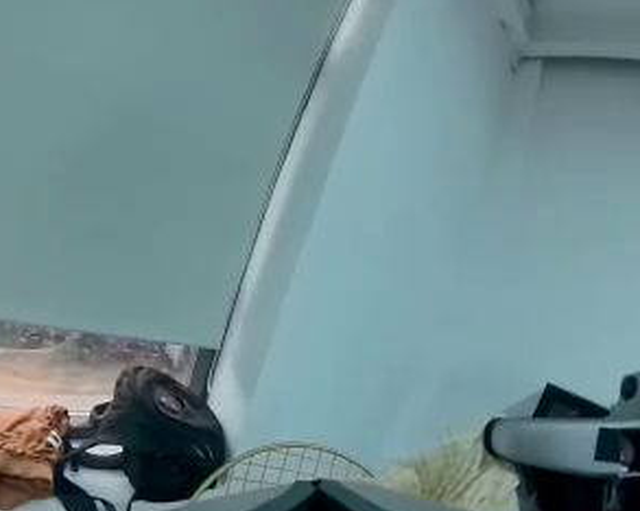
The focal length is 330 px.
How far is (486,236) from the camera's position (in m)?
1.606

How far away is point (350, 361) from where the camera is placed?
45.51 inches

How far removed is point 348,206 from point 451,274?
819mm

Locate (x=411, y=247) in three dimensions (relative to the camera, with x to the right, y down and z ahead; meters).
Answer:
(0.358, -0.035, 1.279)

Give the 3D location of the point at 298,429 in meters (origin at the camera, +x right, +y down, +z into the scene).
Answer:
(-0.077, 0.597, 1.032)

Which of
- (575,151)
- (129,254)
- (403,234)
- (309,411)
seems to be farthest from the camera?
(575,151)

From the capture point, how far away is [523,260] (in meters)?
1.446

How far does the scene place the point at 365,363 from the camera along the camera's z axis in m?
1.225

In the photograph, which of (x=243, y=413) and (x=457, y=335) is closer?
(x=243, y=413)

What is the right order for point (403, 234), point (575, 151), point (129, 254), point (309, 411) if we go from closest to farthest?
1. point (129, 254)
2. point (309, 411)
3. point (403, 234)
4. point (575, 151)

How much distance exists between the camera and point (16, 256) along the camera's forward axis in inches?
24.23

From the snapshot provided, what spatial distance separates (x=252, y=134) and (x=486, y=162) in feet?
4.048

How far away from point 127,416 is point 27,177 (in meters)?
0.606

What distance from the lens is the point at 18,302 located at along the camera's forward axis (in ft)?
2.050

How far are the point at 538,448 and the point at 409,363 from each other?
1414mm

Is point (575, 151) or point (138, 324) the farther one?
point (575, 151)

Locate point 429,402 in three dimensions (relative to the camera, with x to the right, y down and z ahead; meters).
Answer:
(0.559, 0.731, 1.505)

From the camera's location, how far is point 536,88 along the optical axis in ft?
5.317

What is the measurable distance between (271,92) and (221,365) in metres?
0.887

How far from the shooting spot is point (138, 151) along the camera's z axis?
2.554ft

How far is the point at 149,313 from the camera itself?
0.857 meters

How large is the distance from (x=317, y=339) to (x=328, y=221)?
1.210 feet

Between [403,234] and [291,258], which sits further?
[403,234]
